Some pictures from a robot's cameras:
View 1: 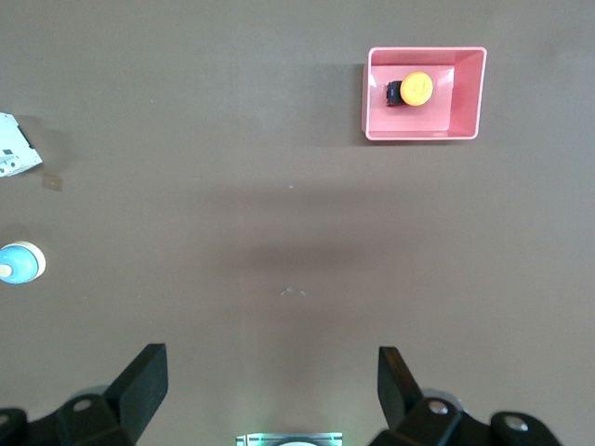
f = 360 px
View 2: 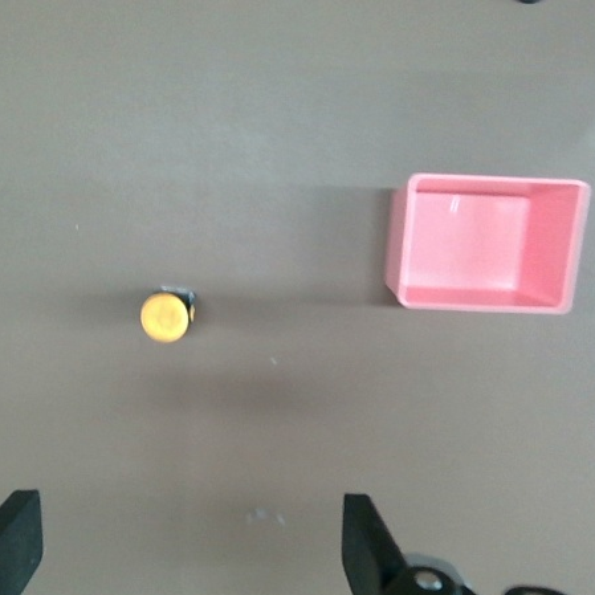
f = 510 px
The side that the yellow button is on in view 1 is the right.
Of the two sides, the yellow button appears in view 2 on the left.
